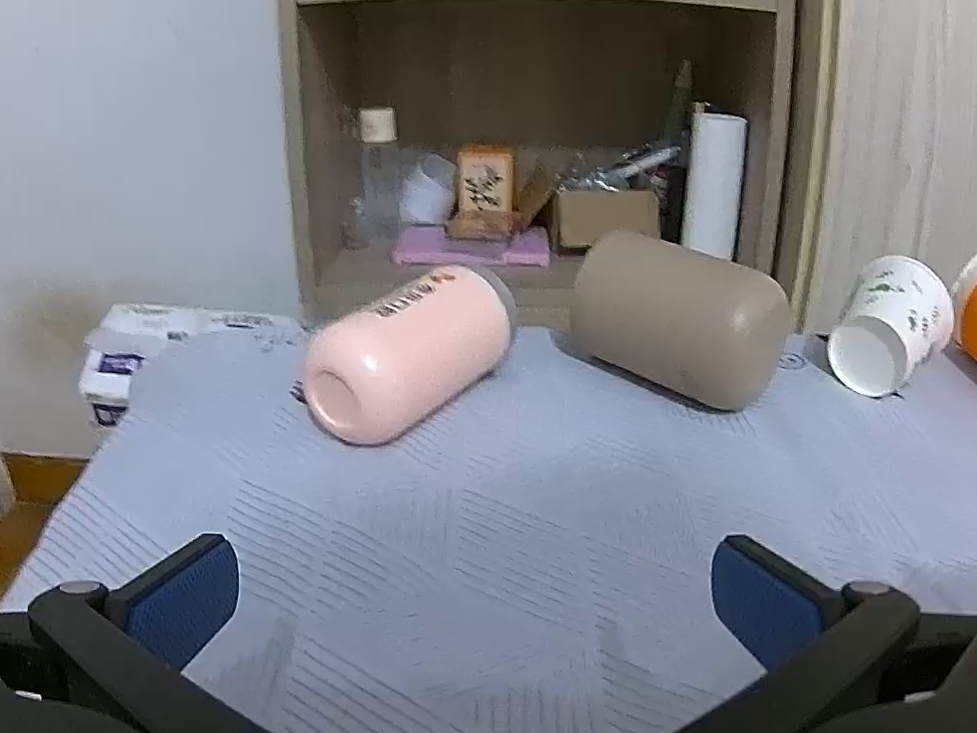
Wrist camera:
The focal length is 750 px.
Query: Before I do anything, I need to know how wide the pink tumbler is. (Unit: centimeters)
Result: 5.8
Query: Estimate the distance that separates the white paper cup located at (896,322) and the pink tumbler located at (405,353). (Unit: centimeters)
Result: 27.5
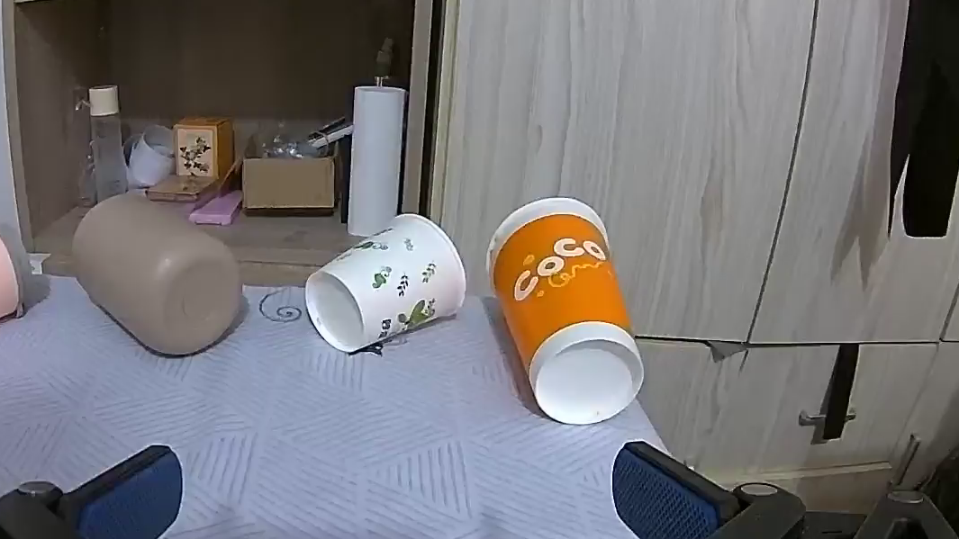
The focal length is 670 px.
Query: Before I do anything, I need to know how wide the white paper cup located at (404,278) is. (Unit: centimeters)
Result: 6.0
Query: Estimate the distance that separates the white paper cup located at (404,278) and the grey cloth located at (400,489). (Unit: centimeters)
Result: 14.1
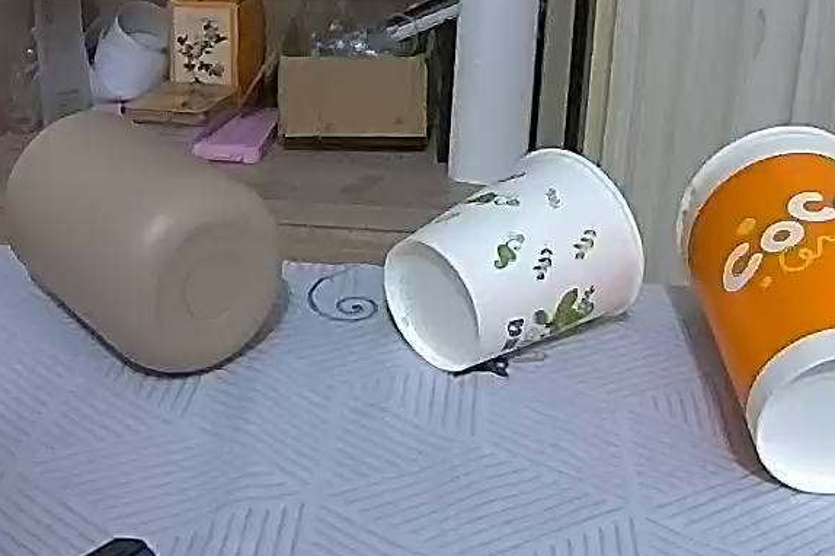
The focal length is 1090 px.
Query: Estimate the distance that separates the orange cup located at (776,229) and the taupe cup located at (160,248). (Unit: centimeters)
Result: 21.4
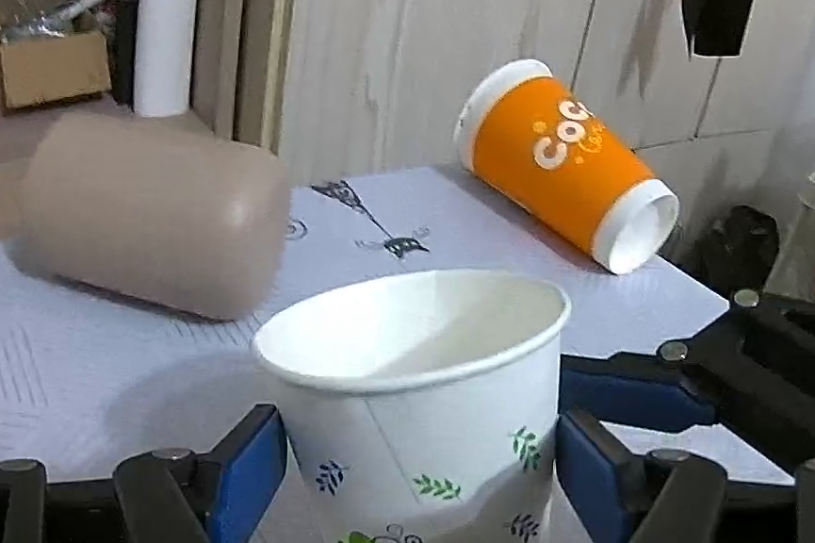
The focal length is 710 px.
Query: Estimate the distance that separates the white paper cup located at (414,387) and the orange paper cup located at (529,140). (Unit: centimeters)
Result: 31.9
